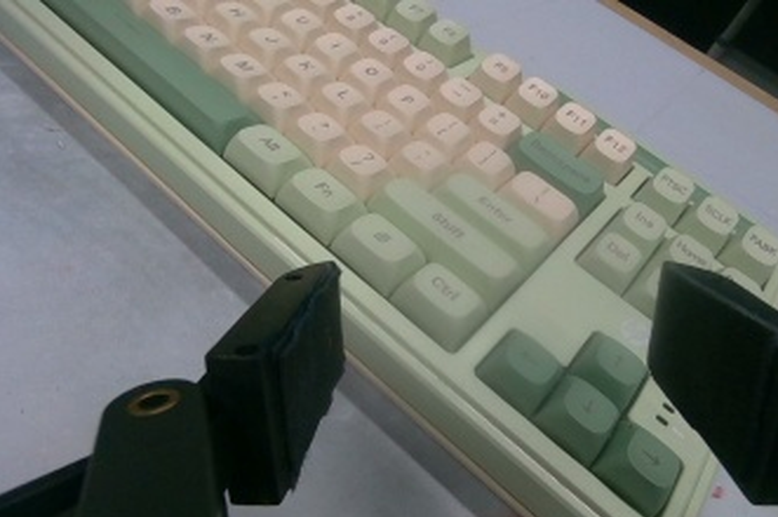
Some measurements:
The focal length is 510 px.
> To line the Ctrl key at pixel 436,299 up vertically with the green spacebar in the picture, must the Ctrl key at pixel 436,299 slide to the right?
No.
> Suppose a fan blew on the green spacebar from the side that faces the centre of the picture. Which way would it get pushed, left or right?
Left.
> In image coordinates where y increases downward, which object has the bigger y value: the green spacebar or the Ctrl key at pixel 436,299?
The Ctrl key.
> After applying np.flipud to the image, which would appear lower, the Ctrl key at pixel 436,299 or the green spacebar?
The green spacebar.
